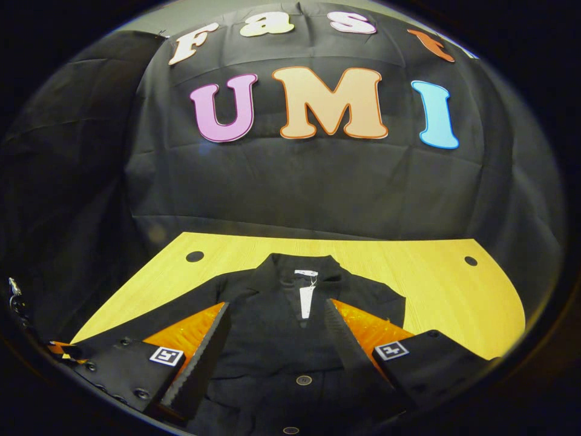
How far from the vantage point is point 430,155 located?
539 millimetres

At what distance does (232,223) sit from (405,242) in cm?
68.8

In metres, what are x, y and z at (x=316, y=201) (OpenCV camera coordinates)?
(0.094, -0.070, 0.722)

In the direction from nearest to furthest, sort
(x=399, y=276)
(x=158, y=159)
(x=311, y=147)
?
(x=399, y=276) < (x=311, y=147) < (x=158, y=159)

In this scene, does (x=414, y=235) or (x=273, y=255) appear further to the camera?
(x=414, y=235)

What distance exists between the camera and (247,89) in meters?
0.584

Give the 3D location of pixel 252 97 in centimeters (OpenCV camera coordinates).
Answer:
(-12.3, -50.2, 59.7)

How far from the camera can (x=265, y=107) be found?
0.607 metres

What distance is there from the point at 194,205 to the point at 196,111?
1.583 feet

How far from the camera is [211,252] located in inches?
22.10

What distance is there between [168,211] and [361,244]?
899 mm

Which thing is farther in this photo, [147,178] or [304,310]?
[147,178]

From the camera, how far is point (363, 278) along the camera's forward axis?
410 millimetres

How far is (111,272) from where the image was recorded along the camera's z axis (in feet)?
2.199

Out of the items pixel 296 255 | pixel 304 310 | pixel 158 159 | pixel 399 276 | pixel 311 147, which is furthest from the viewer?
pixel 158 159

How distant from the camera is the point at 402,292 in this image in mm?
373

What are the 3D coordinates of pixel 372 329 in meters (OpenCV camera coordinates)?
(0.051, 0.073, 0.094)

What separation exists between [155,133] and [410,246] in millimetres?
1175

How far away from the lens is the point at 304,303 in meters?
0.364

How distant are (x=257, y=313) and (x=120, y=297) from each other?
14.18 inches

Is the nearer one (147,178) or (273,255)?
(273,255)

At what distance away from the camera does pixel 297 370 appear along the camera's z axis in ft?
0.690

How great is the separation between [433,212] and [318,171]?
46.3 cm
